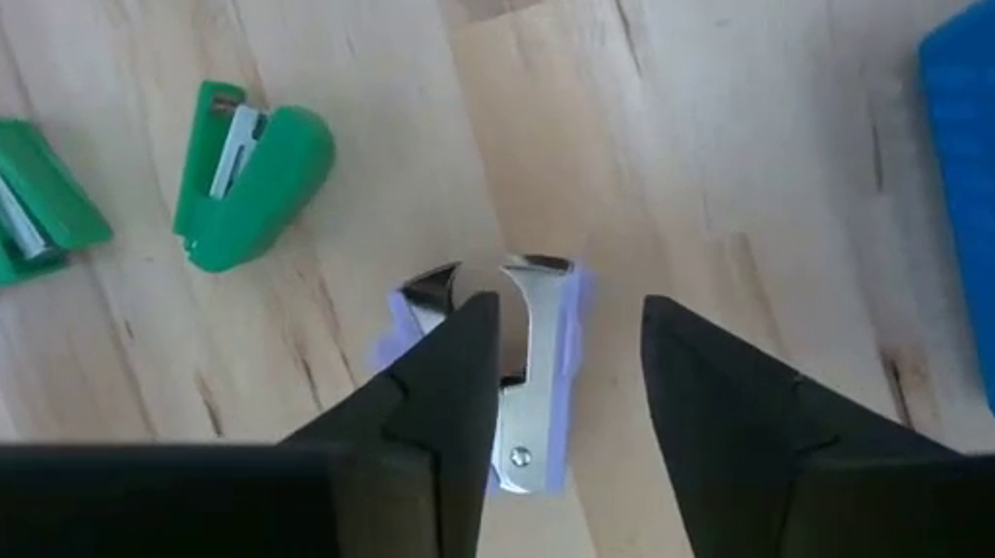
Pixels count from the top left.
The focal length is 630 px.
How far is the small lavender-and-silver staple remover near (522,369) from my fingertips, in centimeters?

Approx. 3.9 cm

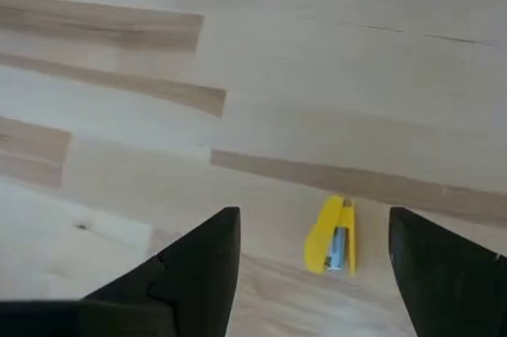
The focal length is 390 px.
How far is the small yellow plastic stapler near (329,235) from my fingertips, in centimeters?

Approx. 8.1 cm

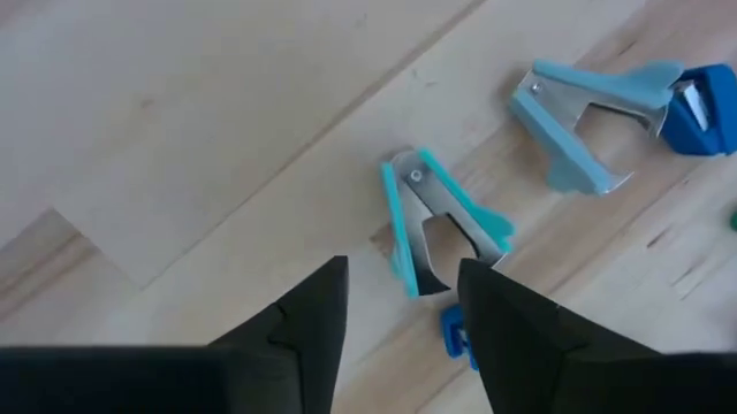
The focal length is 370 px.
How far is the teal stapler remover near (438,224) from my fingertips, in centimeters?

Approx. 5.5 cm

